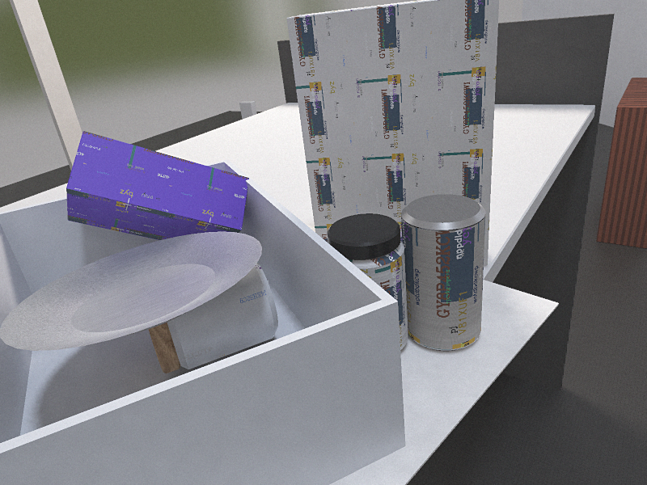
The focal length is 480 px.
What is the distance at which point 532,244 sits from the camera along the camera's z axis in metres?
1.338

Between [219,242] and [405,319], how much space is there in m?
0.178

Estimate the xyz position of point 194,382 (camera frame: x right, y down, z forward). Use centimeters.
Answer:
(-6.4, 7.0, 24.0)

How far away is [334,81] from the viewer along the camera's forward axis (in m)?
0.471

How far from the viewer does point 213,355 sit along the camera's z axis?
1.335ft

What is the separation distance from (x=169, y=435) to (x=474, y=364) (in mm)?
253

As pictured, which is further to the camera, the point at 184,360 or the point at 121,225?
the point at 121,225

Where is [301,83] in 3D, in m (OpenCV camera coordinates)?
(-0.022, -0.158, 0.477)

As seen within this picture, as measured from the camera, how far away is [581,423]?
1.375 meters

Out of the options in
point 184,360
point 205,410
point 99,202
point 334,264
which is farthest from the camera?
point 99,202

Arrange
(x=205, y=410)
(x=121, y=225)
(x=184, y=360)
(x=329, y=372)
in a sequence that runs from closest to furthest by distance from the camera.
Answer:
(x=205, y=410) → (x=329, y=372) → (x=184, y=360) → (x=121, y=225)

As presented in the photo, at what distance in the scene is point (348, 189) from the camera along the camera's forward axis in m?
0.520

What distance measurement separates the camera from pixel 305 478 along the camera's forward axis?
0.988ft

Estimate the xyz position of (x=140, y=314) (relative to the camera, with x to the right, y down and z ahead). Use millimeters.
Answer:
(-132, 52, 347)

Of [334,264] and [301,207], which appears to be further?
[301,207]

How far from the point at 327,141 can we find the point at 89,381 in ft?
1.052

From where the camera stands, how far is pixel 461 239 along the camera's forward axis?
363 millimetres

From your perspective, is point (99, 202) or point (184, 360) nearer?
point (184, 360)

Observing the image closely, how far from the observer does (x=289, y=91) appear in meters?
1.571

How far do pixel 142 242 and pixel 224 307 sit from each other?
0.235 m

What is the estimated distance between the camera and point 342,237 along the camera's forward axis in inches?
14.76

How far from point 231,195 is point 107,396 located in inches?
8.69

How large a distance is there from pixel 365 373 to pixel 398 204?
263 mm
